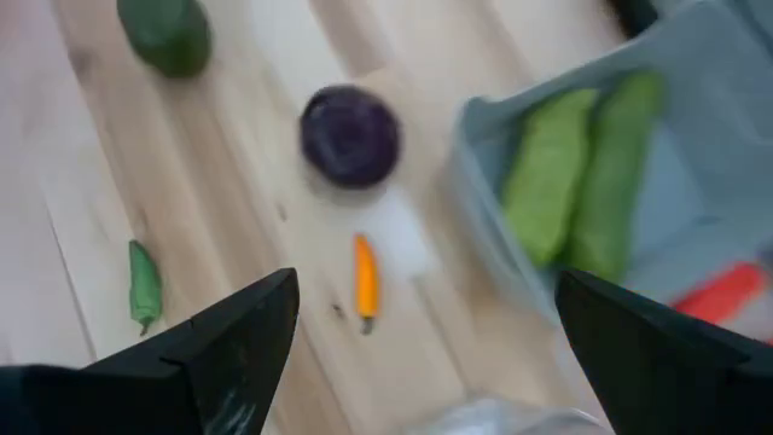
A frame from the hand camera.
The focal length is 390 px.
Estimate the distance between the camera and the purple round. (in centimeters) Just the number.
22.8

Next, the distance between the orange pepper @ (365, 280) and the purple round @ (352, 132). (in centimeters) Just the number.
9.4

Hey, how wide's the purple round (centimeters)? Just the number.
6.1

